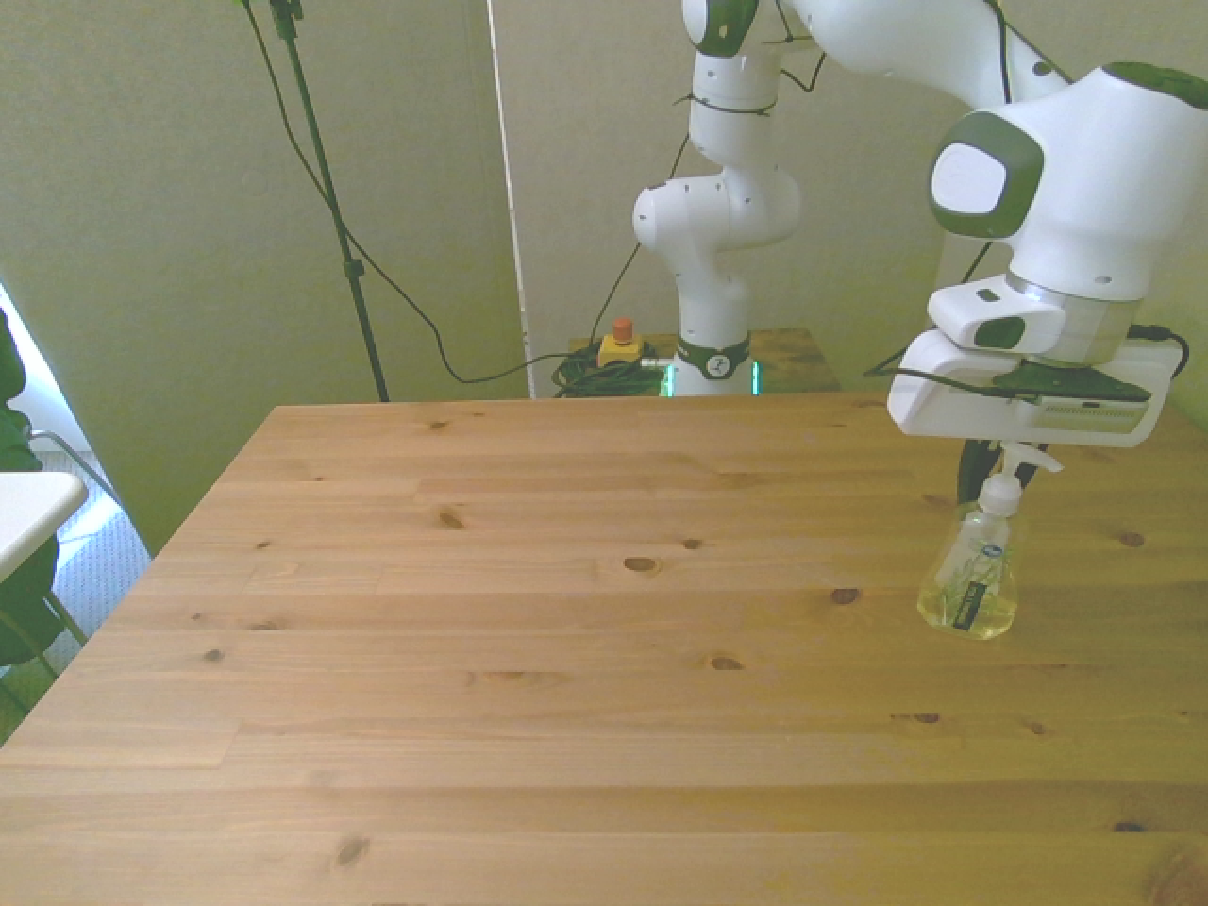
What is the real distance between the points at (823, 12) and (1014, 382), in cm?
37.0
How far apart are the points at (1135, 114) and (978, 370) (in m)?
0.179
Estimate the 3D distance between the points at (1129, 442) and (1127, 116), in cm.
24.8
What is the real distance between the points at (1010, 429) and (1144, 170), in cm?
19.3
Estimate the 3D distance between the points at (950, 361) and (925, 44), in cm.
31.1
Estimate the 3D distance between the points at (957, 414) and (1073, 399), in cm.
8.3
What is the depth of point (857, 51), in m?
0.661
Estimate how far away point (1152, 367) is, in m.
0.540
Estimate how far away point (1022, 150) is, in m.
0.499
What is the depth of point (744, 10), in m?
0.750
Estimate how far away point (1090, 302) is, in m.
0.491
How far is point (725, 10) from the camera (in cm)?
75.3
